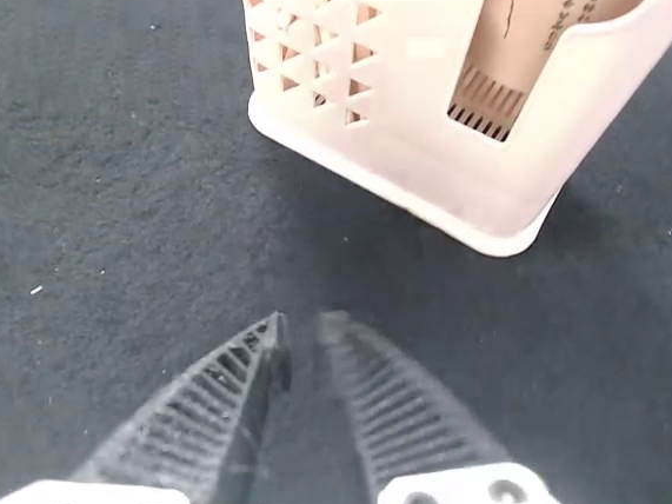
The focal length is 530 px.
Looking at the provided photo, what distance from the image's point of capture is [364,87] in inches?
7.67

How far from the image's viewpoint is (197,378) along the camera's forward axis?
0.104 meters

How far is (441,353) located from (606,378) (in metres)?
0.062

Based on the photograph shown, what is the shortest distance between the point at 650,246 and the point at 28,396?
24.5 centimetres

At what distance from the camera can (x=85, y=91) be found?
0.769 feet

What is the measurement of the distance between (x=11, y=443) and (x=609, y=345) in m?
0.213

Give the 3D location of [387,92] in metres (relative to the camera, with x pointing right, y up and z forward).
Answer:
(0.018, 0.057, 0.187)

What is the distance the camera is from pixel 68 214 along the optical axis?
207mm

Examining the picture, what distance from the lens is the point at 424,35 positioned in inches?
6.29

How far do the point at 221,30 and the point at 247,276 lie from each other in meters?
0.132

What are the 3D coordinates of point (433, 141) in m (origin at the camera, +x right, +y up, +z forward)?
(0.036, 0.040, 0.194)

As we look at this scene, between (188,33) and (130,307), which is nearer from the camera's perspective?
(130,307)

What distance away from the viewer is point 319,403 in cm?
18.6

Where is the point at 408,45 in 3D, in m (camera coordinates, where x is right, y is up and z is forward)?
(0.023, 0.065, 0.166)

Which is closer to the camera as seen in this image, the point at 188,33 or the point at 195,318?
the point at 195,318

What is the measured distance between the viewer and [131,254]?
203 millimetres

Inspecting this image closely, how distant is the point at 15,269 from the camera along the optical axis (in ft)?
0.642

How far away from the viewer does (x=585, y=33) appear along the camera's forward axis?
13.1 cm

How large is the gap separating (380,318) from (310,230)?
0.152 feet
